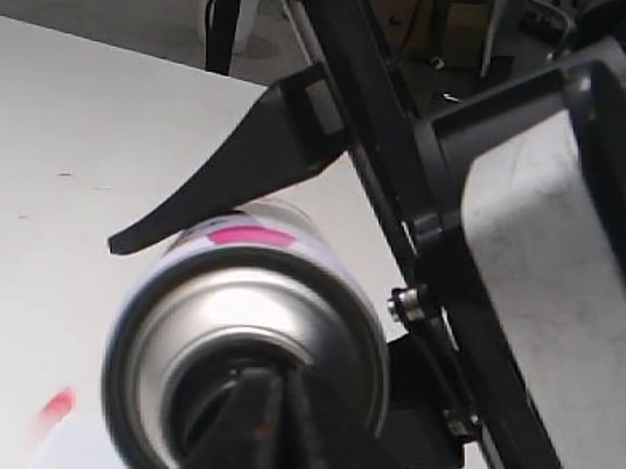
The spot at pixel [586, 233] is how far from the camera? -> Roughly 11.7cm.
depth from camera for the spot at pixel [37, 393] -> Roughly 38.2cm.
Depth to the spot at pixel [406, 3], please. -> Roughly 357.0cm.
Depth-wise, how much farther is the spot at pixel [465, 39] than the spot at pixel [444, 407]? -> Roughly 340.3cm.
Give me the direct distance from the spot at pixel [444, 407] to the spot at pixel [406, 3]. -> Roughly 355.6cm.
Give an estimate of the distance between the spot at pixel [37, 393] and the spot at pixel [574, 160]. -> Roughly 33.0cm.
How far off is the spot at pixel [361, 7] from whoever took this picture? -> Roughly 18.7cm.
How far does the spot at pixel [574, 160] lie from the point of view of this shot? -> Roughly 11.5cm.
